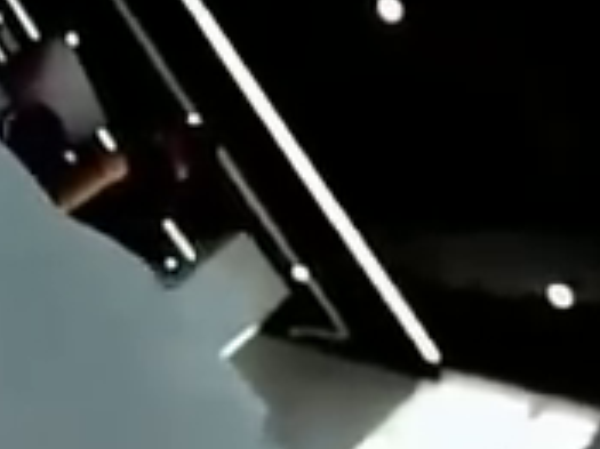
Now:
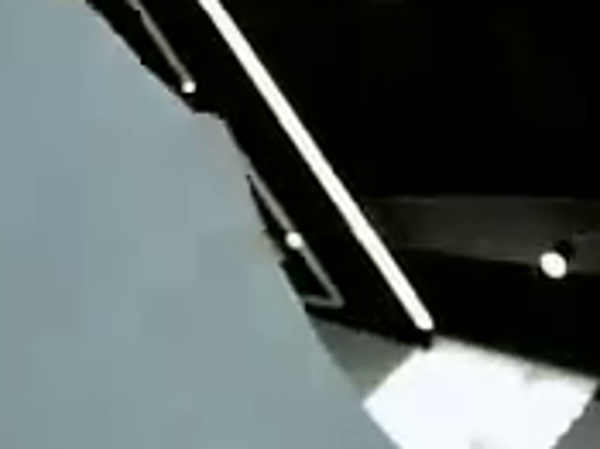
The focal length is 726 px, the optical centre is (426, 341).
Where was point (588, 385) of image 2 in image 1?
[594, 416]
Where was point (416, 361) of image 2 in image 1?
[422, 394]
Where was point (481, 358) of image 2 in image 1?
[488, 389]
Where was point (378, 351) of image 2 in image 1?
[385, 384]
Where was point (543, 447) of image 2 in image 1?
out of view
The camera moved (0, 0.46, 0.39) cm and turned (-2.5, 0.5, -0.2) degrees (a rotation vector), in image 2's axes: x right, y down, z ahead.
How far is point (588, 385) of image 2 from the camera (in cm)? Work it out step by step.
Match in image 1: (594, 416)
Lens distortion: small
Corrected for the turn = (594, 416) rotated by (2.5, -0.5, 0.2) degrees = (587, 385)
Parallax in x = 587 - 588 = -1 px, too small to triangulate
Depth ~ 407.3 cm
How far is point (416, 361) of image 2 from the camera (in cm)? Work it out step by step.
Match in image 1: (422, 394)
Lens distortion: small
Corrected for the turn = (422, 394) rotated by (2.5, -0.5, 0.2) degrees = (416, 362)
Parallax in y = 362 - 361 = 1 px, too small to triangulate
Depth ~ 521.8 cm
